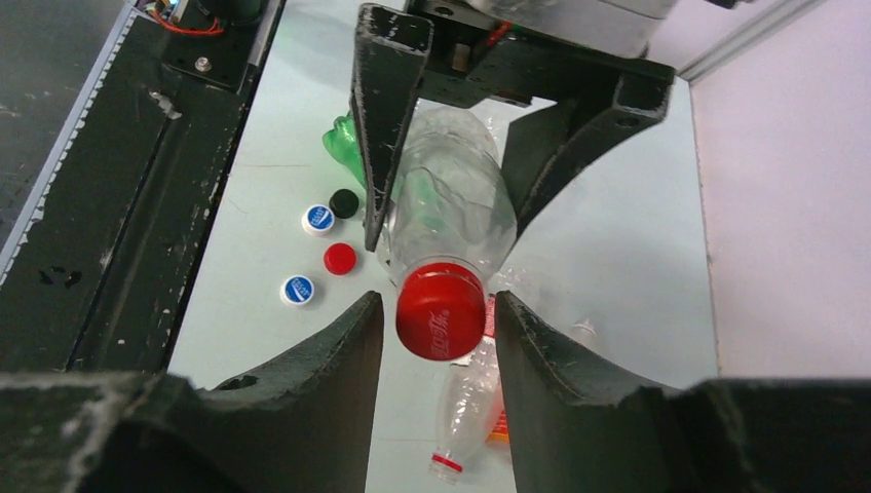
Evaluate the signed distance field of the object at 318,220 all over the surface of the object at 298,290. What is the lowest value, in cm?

Around 4.7 cm

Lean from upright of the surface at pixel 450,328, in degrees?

Around 40°

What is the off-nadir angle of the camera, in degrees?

Around 30°

